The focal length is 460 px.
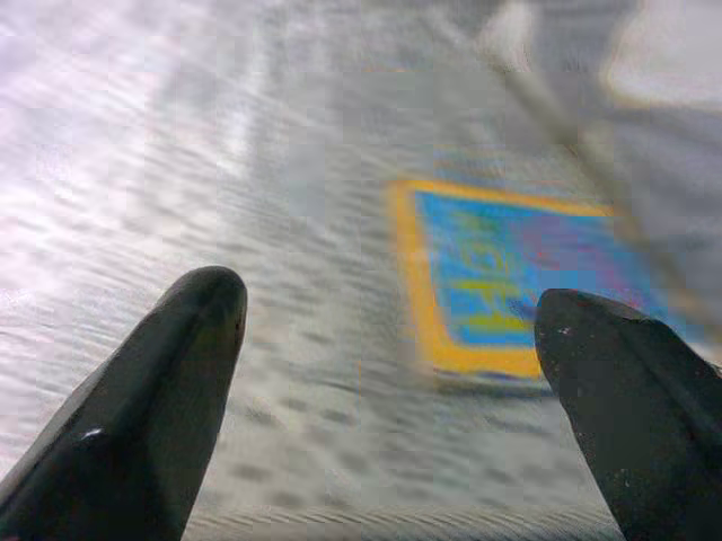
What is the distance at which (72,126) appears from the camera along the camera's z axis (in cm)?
32.2

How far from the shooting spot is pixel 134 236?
25.2 centimetres

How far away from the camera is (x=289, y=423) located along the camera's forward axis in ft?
0.611

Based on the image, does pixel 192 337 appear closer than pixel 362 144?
Yes

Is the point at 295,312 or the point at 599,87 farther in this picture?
the point at 599,87

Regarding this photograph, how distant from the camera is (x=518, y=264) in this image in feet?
0.932

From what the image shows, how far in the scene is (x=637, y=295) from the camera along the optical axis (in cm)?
28.1

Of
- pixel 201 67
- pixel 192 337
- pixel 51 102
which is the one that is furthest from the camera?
pixel 201 67

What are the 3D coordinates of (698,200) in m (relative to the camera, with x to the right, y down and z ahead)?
(0.204, -0.042, 0.280)

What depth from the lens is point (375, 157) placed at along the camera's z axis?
0.358 m

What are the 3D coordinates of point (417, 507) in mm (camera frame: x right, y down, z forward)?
(20, 89, 171)

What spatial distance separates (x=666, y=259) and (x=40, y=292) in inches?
14.24

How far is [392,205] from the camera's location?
31.1 centimetres

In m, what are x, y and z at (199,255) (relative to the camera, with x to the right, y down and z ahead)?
(-0.089, -0.007, 0.249)

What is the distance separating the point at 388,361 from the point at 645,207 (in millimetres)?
230

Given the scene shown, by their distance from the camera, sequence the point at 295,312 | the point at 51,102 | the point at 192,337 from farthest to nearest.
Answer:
the point at 51,102
the point at 295,312
the point at 192,337

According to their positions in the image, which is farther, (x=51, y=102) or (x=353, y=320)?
(x=51, y=102)

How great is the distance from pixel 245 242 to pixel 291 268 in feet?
0.109

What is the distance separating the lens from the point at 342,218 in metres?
0.293

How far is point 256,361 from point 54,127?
24.3 centimetres

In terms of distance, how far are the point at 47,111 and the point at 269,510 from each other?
327mm

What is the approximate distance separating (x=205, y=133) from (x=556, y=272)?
0.266m

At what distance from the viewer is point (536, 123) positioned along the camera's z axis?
1.541 ft
